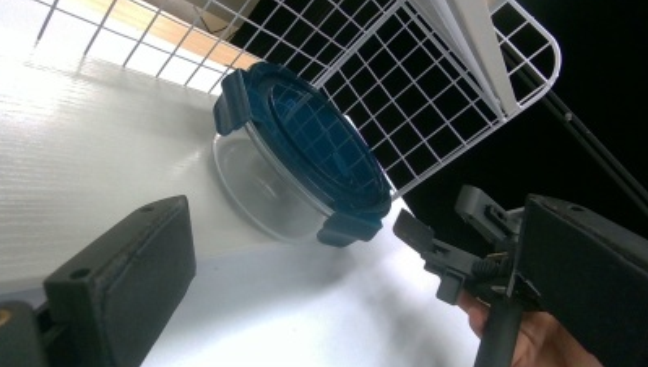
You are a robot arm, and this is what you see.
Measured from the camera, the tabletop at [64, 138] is 18.5 cm away.
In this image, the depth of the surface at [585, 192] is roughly 106.7 cm.
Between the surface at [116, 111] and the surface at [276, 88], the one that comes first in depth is the surface at [116, 111].
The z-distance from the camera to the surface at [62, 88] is 20.4 cm.
